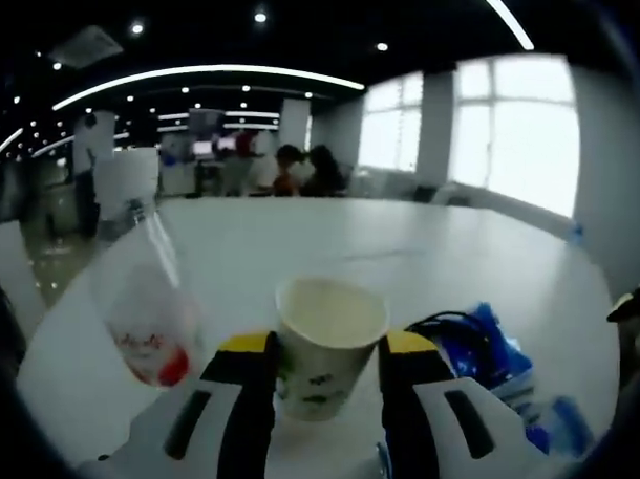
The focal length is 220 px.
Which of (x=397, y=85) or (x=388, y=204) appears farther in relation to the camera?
(x=397, y=85)

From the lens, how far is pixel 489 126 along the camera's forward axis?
72.27 inches

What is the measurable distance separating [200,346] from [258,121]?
6064 mm

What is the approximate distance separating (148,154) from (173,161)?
4.780m

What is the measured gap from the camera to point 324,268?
362 millimetres

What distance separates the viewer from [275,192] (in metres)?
2.279

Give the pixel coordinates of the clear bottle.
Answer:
(143,306)

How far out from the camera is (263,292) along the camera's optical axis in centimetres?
28.1

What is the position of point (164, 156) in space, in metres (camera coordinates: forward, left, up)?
(3.470, 3.160, 1.663)

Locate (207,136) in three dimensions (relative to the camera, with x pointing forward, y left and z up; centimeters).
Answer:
(259.6, 158.6, 143.2)

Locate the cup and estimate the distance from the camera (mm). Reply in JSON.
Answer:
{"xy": [331, 353], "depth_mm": 83}

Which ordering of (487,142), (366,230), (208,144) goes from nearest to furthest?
(366,230) → (487,142) → (208,144)

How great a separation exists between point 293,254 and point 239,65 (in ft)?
13.214

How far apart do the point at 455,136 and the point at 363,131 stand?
2.312 metres

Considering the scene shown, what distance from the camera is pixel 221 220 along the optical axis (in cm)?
56.6

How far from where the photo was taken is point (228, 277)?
1.001 ft

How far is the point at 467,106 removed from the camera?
6.724 ft

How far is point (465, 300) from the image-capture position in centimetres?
28.7

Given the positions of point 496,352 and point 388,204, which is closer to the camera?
point 496,352
